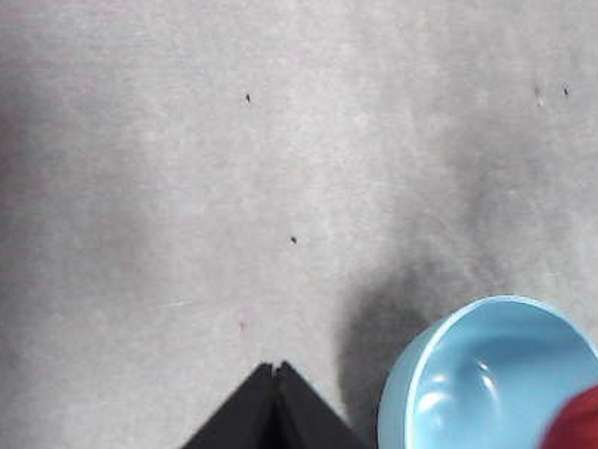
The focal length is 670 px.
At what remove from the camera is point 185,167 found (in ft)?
1.009

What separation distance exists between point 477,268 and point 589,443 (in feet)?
0.580

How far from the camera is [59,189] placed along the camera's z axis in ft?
0.920

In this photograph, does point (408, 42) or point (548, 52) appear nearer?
point (408, 42)

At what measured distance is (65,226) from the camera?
0.278m

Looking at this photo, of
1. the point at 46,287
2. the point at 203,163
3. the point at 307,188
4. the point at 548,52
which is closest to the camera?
the point at 46,287

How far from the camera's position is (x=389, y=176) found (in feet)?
1.171

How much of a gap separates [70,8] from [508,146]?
0.250m

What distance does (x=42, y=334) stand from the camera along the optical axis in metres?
0.264

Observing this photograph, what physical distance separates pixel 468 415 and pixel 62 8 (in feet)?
0.905

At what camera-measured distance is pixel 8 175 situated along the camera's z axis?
0.895 feet

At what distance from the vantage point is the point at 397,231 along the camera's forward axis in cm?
35.2

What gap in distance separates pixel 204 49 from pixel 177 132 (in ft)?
0.151

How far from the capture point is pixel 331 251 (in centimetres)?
33.1

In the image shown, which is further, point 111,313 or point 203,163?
point 203,163

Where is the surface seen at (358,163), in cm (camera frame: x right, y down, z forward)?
(3.1, -3.2, 35.0)

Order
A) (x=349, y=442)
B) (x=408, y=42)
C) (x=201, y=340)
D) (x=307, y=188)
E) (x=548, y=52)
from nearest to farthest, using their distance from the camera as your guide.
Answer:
(x=349, y=442) → (x=201, y=340) → (x=307, y=188) → (x=408, y=42) → (x=548, y=52)

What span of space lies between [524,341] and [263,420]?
0.833ft

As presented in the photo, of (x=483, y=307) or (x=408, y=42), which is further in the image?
(x=408, y=42)

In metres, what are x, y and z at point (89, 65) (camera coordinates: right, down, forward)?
(-0.093, -0.071, 0.299)

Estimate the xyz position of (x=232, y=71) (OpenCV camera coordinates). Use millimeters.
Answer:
(-33, -75, 330)

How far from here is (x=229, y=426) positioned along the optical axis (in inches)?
3.96

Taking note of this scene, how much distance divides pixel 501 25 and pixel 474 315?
201 mm
